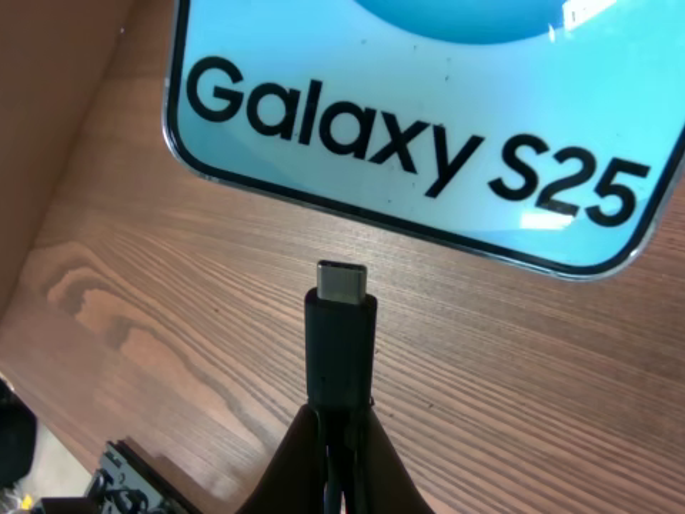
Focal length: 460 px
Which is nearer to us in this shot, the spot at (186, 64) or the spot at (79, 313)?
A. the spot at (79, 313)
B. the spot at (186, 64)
B.
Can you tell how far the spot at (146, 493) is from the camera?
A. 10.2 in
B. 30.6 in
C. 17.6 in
C.
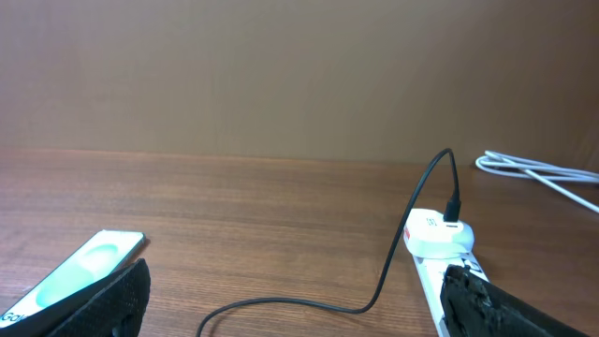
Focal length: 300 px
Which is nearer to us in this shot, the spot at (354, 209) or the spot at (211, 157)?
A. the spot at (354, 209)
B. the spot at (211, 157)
A.
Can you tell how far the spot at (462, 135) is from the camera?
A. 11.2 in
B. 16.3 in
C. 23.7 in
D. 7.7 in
C.
